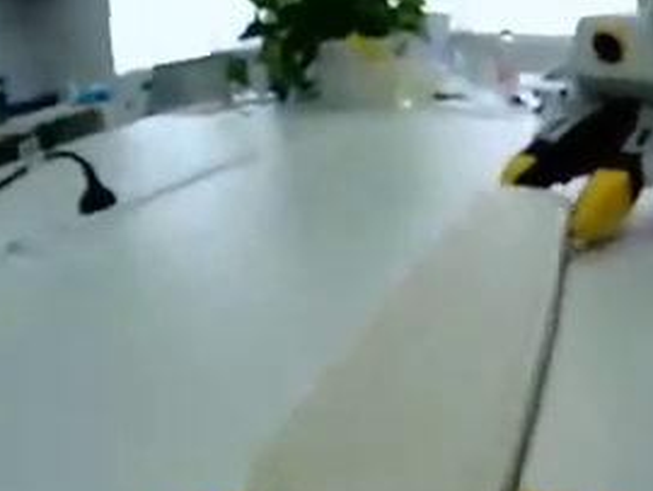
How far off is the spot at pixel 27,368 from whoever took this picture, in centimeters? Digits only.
19.5
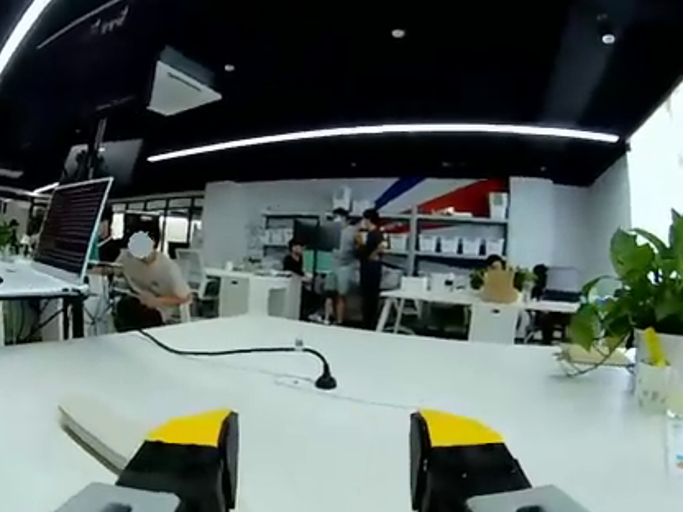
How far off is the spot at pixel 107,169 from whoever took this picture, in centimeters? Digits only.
159.8
